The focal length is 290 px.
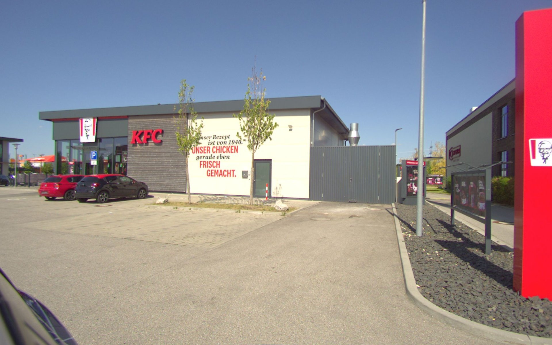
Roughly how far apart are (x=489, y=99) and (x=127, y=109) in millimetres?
26640

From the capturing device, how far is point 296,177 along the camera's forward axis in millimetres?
16644

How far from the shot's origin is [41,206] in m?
13.4

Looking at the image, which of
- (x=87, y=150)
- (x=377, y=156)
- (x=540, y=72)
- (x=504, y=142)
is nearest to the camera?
(x=540, y=72)

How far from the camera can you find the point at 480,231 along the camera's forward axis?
290 inches

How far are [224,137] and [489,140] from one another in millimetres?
19102

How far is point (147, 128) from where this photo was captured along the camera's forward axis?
68.5ft

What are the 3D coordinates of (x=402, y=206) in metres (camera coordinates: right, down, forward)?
(6.04, 1.59, 13.25)

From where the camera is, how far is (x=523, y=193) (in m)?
3.38

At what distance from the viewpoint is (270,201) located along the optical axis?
1535 centimetres

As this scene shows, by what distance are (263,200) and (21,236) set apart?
1077 centimetres

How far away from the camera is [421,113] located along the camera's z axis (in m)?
7.05

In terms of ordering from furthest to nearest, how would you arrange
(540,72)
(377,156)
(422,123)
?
(377,156)
(422,123)
(540,72)

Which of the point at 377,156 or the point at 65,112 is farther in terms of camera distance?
the point at 65,112

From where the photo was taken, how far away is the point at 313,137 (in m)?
16.6

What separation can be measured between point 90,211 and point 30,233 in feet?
15.8

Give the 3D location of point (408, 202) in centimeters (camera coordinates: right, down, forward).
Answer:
(686, 152, 1432)

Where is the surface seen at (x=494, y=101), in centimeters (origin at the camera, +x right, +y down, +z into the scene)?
(1554, -477, 2004)

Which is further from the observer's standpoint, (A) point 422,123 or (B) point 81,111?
(B) point 81,111

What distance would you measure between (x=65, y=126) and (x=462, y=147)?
36.8 metres

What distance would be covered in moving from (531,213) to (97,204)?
637 inches

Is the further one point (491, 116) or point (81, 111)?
point (81, 111)

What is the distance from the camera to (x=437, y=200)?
19.0m
